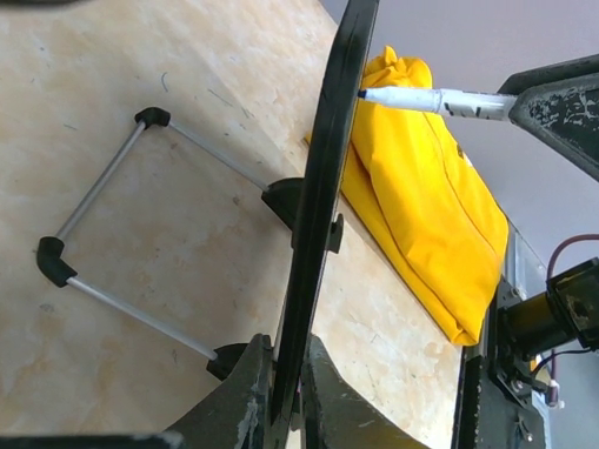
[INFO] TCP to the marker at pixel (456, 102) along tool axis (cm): 10
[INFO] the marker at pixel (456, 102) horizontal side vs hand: right
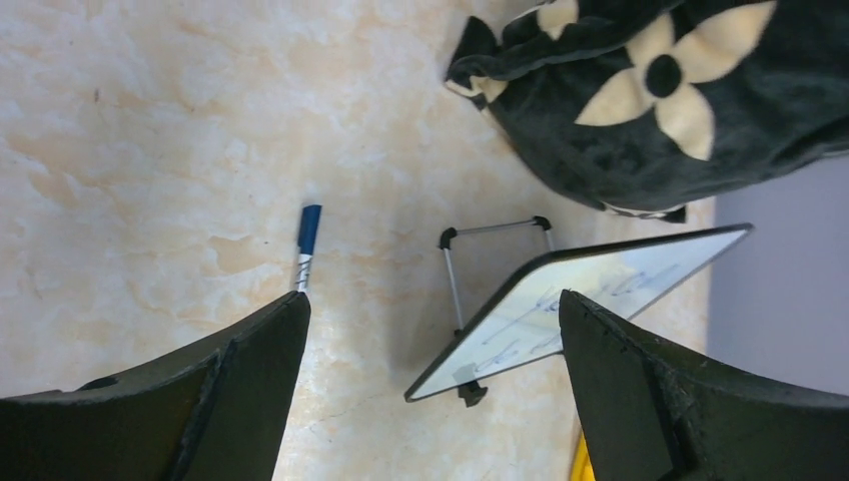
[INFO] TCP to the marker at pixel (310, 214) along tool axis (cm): 16
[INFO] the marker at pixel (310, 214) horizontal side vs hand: left
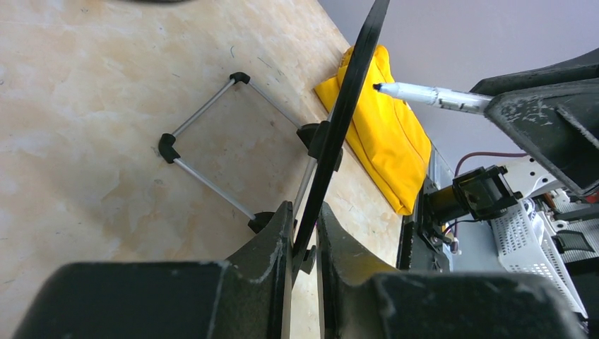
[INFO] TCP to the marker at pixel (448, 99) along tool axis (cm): 4
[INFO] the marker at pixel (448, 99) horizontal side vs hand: right
